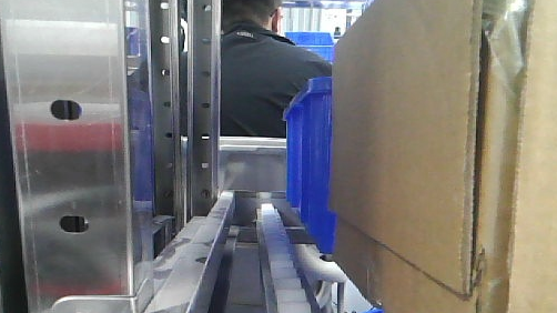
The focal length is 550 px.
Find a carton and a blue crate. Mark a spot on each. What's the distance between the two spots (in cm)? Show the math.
Carton: at (468, 202), depth ≈ 21.0 cm
Blue crate: at (309, 113), depth ≈ 66.4 cm
Difference in the image plane ≈ 13.7 cm
Depth difference = 66.4 - 21.0 = 45.4 cm
Straight-line distance = √(difference in the image plane² + depth difference²) = √(13.7² + 45.4²) = 47.4 cm
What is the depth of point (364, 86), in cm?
37.4
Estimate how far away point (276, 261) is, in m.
0.448
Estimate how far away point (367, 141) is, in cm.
36.7
